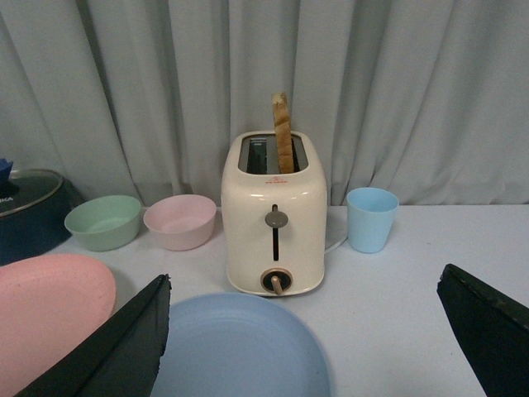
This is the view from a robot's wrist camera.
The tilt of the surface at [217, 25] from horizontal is 83°.
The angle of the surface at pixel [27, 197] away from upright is 88°.
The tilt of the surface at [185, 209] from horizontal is 70°.
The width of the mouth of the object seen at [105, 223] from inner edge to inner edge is 10.8 centimeters.
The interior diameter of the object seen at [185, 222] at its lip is 11.2 centimeters.
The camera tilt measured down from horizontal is 30°.
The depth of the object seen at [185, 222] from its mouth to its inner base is 4.4 centimeters.
